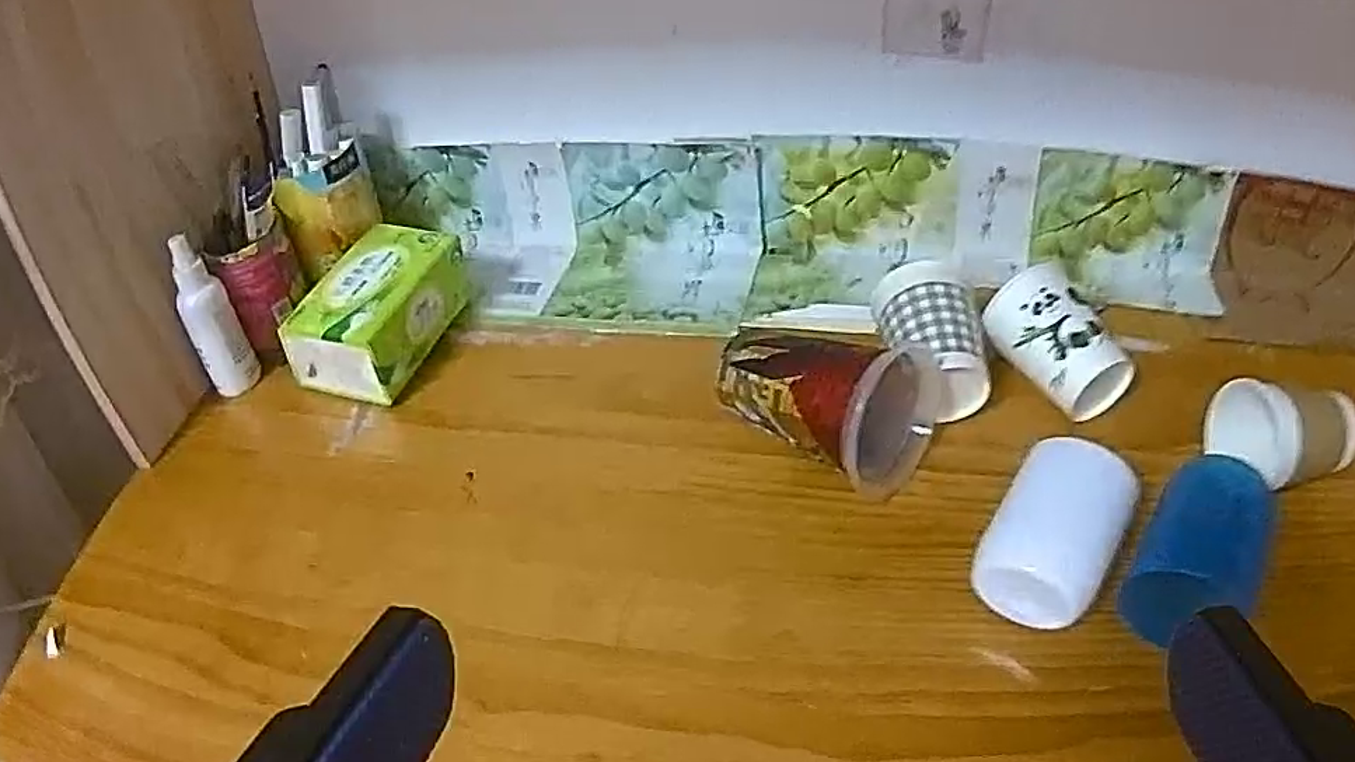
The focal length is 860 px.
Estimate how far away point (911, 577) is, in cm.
43.9
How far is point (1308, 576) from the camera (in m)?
0.420
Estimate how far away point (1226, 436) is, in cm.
46.9
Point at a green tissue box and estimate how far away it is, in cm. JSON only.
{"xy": [377, 315], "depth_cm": 52.1}
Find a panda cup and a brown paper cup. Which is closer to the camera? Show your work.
Panda cup: at (1061, 343), depth ≈ 50.2 cm
Brown paper cup: at (1285, 427), depth ≈ 42.8 cm
Comparison: 42.8 < 50.2
Closer to the camera: brown paper cup
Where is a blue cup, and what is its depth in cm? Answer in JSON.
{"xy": [1201, 553], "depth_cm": 37.0}
